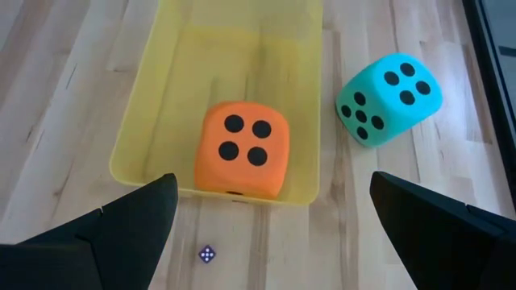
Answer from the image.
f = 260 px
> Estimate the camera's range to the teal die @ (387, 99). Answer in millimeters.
269 millimeters
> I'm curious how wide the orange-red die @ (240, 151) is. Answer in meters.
0.078 meters
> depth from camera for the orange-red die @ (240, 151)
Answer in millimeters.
227 millimeters
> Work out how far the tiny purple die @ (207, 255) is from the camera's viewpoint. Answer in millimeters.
266 millimeters
